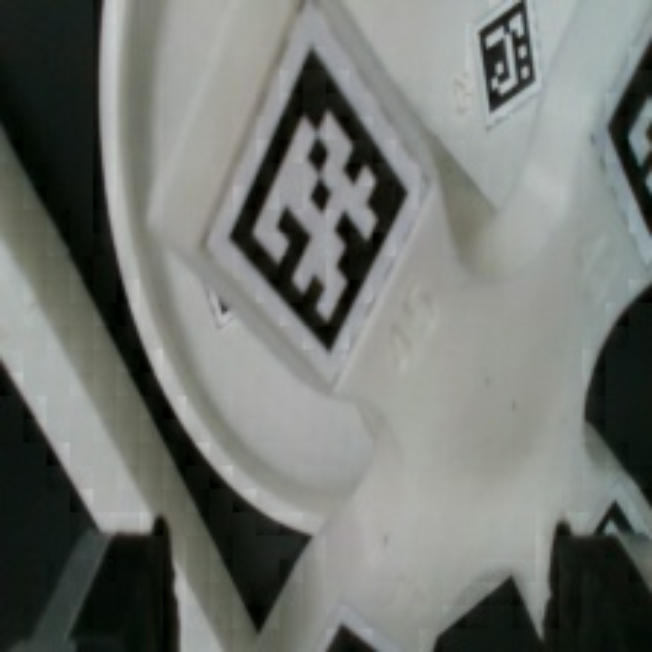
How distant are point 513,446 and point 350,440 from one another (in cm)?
12.2

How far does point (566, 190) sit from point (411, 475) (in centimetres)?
3.5

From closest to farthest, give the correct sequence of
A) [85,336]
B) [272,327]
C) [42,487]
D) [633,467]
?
1. [272,327]
2. [85,336]
3. [42,487]
4. [633,467]

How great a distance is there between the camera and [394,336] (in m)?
0.066

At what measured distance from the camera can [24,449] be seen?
0.199 m

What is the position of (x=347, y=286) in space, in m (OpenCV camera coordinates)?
(0.002, -0.003, 0.062)

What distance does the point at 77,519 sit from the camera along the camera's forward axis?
210 millimetres

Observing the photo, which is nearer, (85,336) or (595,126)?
(595,126)

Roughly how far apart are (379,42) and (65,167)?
0.399 feet

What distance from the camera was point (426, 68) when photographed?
172 millimetres

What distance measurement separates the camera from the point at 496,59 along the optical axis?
0.171m

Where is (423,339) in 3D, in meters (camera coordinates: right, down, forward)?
(0.014, 0.002, 0.068)

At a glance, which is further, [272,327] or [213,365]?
[213,365]

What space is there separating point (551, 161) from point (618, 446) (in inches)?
8.45

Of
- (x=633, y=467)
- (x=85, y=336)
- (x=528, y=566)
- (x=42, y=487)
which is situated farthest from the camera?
(x=633, y=467)

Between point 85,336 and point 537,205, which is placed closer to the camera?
point 537,205

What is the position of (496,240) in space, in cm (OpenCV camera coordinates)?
(2.6, -0.7, 7.2)

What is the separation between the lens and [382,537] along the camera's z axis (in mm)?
83

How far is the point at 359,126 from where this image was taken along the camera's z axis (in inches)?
2.21

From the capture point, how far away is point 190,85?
17.4 cm

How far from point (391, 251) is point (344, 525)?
0.038 meters

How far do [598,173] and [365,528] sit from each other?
50mm

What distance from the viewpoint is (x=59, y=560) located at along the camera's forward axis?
0.699ft
